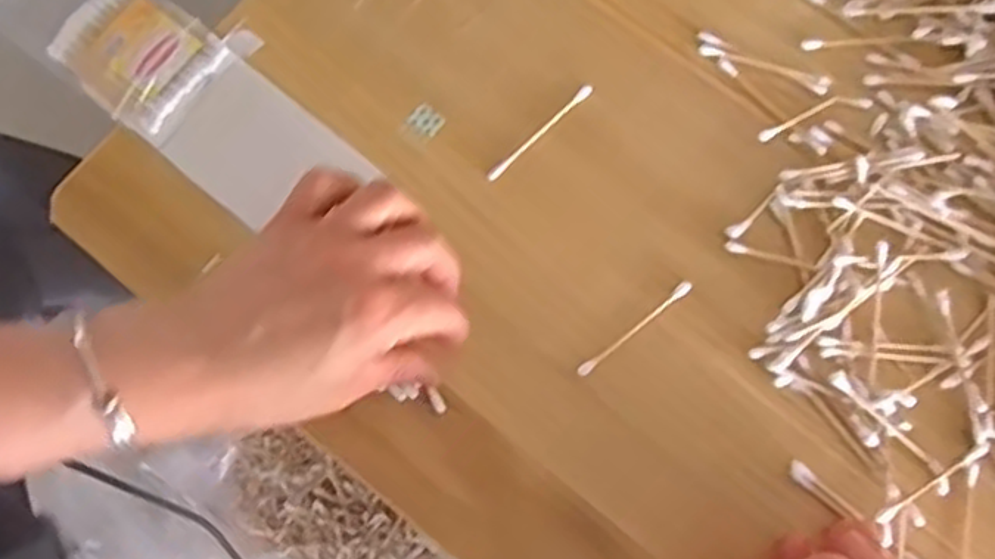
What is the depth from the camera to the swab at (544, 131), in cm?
46.9
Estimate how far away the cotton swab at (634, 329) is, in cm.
44.9
